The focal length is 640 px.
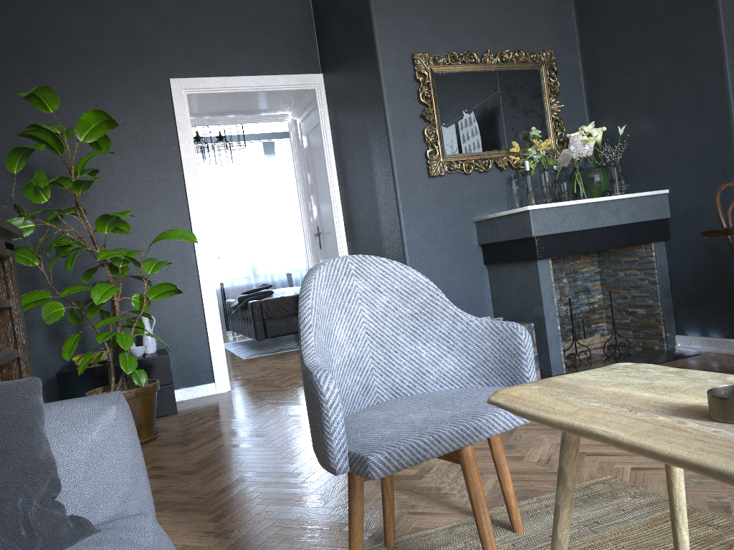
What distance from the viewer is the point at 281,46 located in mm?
4826

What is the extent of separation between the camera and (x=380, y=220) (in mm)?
4196

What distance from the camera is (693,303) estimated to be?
12.4 feet

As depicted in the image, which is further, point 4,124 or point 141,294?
point 4,124

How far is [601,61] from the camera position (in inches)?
165

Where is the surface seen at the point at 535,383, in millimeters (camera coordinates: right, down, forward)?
(277, 162, 1047)

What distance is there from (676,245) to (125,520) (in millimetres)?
3627

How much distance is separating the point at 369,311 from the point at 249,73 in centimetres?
354

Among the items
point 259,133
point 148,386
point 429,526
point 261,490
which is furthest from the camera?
point 259,133

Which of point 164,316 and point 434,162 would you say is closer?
point 434,162

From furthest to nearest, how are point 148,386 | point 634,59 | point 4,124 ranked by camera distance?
point 4,124
point 634,59
point 148,386

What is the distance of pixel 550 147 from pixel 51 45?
3.43m

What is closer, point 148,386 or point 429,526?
point 429,526

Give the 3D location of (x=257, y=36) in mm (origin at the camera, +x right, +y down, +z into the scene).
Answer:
(-819, -1862, 4764)

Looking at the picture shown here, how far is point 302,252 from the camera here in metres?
9.53

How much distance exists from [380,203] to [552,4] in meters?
1.80

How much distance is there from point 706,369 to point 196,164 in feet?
11.5

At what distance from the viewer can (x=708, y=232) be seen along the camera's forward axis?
248cm

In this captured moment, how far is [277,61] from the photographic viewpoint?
15.8 ft

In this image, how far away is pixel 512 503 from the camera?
5.57 ft

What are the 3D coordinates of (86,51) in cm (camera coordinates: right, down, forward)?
(-193, -160, 436)

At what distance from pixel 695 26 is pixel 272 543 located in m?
3.42

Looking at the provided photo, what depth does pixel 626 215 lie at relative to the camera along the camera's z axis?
373 centimetres
